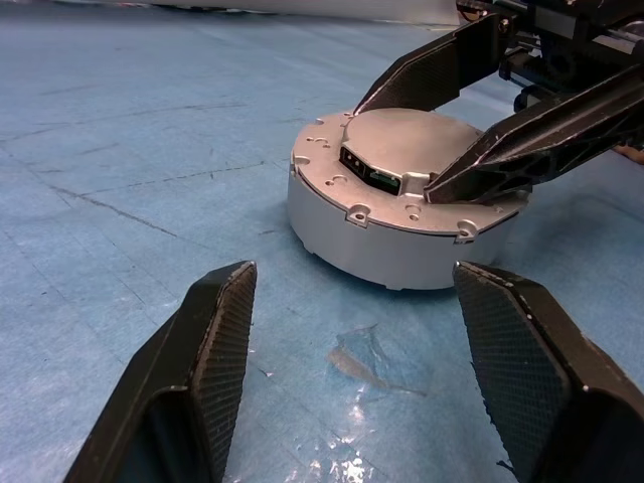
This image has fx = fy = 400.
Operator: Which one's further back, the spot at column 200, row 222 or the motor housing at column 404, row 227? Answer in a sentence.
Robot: Of the spot at column 200, row 222 and the motor housing at column 404, row 227, the camera is farther from the spot at column 200, row 222.
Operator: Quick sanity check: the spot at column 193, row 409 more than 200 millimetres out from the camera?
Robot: no
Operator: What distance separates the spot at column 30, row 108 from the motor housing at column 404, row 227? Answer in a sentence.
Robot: The actual distance between the spot at column 30, row 108 and the motor housing at column 404, row 227 is close to 227 millimetres.
